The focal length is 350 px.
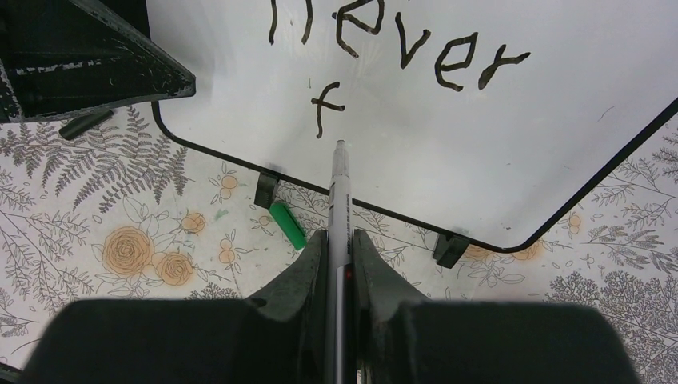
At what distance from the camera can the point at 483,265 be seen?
0.293 metres

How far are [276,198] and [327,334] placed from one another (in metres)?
0.203

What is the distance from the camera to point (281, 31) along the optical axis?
0.193 m

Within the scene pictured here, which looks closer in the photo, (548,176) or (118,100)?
(118,100)

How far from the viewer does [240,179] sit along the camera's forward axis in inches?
11.33

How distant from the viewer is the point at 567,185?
0.224m

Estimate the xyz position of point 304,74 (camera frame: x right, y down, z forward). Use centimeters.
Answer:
(-2.3, -7.3, 20.7)

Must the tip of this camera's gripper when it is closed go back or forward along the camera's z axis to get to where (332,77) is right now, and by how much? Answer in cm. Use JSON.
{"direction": "forward", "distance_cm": 5.6}

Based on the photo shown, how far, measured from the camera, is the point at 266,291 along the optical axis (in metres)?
0.084

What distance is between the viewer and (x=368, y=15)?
0.587 feet

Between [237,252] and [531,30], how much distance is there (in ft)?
0.815

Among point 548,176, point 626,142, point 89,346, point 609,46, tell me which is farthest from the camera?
point 548,176

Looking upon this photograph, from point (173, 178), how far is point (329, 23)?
0.601ft

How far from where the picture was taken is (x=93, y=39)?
0.159 meters

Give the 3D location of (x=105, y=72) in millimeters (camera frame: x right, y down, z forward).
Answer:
(-118, -61, 170)

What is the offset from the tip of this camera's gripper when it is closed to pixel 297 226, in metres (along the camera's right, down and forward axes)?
(-0.036, 0.006, 0.131)

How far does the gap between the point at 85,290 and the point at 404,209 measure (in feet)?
0.861

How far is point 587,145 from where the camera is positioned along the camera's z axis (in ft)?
0.666

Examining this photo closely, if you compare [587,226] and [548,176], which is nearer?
[548,176]

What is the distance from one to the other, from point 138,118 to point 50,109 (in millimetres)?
129

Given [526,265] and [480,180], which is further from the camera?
[526,265]

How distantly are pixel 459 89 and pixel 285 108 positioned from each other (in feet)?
0.355

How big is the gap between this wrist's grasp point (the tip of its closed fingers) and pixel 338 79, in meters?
0.104

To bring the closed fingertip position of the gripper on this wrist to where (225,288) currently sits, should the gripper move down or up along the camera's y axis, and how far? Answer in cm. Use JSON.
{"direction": "down", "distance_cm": 5.7}

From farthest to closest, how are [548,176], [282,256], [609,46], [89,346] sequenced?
[282,256] > [548,176] > [609,46] > [89,346]

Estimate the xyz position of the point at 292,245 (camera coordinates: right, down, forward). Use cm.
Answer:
(-4.0, 4.0, 27.8)

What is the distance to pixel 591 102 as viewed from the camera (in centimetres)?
18.6
